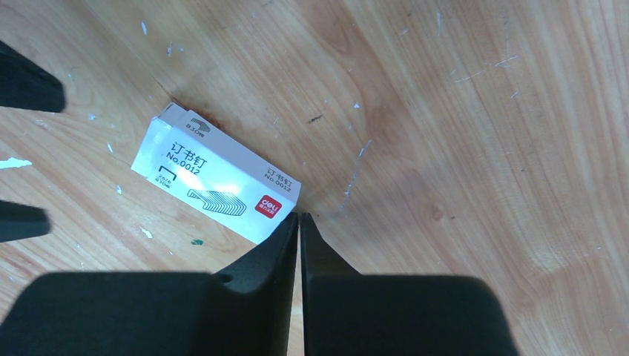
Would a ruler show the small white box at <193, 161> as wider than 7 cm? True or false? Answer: False.
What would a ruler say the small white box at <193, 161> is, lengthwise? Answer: End to end, the small white box at <193, 161> spans about 6.0 cm.
